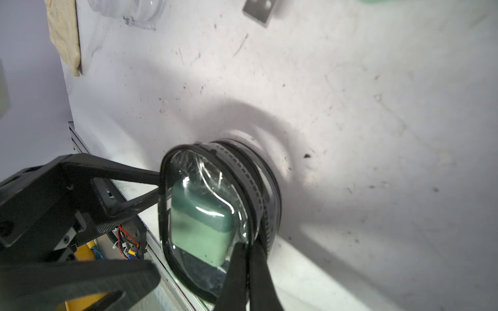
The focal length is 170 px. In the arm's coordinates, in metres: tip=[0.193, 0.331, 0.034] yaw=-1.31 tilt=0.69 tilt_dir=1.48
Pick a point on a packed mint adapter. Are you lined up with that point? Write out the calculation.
Packed mint adapter: at (202, 223)
Spot straight below the gripper: (267, 229)
Error right in the picture ≈ -0.025 m
Error up in the picture ≈ 0.012 m
Picture right, in the arm's axes = (cos(yaw), sin(yaw)) = (cos(-1.31), sin(-1.31)) = (0.258, -0.966)
Picture up, in the arm's axes = (-sin(yaw), cos(yaw)) = (0.966, 0.258)
Move = error right × picture right + error up × picture up = -0.025 × (0.258, -0.966) + 0.012 × (0.966, 0.258) = (0.005, 0.027) m
New position = tip + move = (0.193, 0.331) + (0.005, 0.027) = (0.198, 0.358) m
Distance to move = √(0.005² + 0.027²) = 0.027 m
Lined up (within 0.02 m)? 0.027 ≥ 0.02, so no
